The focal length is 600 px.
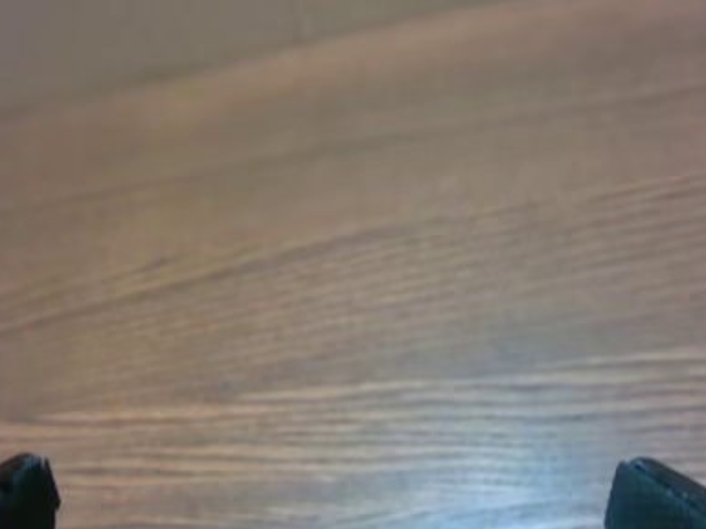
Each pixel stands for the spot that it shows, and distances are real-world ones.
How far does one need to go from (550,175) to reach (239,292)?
0.747ft

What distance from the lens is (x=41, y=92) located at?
0.628 metres

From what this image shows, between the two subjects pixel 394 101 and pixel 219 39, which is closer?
pixel 394 101

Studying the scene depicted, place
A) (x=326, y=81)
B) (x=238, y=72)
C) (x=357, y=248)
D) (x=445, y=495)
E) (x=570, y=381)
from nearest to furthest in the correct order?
1. (x=445, y=495)
2. (x=570, y=381)
3. (x=357, y=248)
4. (x=326, y=81)
5. (x=238, y=72)

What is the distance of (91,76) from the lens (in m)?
0.615

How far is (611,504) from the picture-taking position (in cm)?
9.7

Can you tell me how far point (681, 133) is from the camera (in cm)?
41.0

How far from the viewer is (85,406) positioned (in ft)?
1.244

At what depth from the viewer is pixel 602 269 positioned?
1.178 ft

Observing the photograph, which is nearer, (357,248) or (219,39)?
(357,248)

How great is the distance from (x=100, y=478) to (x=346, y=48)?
1.390ft

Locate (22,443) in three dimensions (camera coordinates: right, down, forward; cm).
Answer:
(-21.2, 11.5, 37.2)

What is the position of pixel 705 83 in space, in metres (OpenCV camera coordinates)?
(0.251, -0.130, 0.433)

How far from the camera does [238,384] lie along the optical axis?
0.364 metres

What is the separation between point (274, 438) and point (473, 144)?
0.256 metres

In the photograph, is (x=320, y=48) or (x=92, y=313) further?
(x=320, y=48)

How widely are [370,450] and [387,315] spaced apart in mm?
87

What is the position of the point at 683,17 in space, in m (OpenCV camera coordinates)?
(0.264, -0.198, 0.485)

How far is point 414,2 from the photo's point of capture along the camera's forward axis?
56.1cm

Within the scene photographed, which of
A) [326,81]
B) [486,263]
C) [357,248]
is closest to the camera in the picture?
[486,263]

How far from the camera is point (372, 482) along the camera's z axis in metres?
0.311

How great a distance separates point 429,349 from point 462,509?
92 millimetres

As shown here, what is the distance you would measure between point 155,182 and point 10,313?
6.10 inches
